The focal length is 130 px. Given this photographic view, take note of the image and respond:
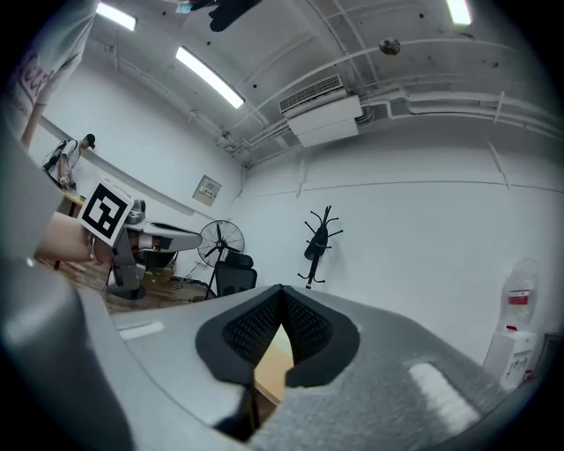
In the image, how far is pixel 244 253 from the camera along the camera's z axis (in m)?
2.055

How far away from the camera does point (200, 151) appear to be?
2.283m

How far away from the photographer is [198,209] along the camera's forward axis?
2.404 metres

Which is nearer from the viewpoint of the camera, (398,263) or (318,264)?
(398,263)

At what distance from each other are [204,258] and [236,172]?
6.709 ft

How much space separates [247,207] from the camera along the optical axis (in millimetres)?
2538

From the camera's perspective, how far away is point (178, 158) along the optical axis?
1990 mm

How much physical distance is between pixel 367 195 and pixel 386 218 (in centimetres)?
32.9

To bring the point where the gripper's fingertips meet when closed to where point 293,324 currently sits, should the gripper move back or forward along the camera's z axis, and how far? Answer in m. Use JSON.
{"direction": "back", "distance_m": 0.022}

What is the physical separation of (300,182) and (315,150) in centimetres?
70.4

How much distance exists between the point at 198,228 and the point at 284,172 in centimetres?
199.1

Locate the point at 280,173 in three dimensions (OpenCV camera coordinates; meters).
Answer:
(-0.017, -0.853, 2.318)

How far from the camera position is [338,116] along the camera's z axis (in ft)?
4.139

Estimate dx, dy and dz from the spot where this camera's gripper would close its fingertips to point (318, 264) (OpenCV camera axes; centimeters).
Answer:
(38.0, 38.5, 117.7)

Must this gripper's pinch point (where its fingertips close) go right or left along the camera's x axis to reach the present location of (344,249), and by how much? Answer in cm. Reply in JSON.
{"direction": "right", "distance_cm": 60.3}

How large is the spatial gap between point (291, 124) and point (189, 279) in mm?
3257

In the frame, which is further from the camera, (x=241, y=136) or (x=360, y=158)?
(x=241, y=136)

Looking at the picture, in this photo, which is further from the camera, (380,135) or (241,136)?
(241,136)

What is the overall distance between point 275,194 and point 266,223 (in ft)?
1.707

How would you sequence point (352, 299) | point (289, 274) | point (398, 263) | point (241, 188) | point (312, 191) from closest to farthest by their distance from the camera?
point (398, 263) → point (352, 299) → point (289, 274) → point (312, 191) → point (241, 188)

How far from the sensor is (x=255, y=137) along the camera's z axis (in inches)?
87.21

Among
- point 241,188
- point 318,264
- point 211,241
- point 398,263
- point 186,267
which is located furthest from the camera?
point 241,188

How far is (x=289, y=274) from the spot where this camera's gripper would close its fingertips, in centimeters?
144.2

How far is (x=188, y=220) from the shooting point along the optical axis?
2.292 meters

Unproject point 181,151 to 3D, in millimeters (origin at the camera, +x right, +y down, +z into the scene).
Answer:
(-1903, -1334, 2001)

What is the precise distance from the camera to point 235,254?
139.5cm

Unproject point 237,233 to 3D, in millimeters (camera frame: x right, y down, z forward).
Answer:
(-697, 198, 2043)
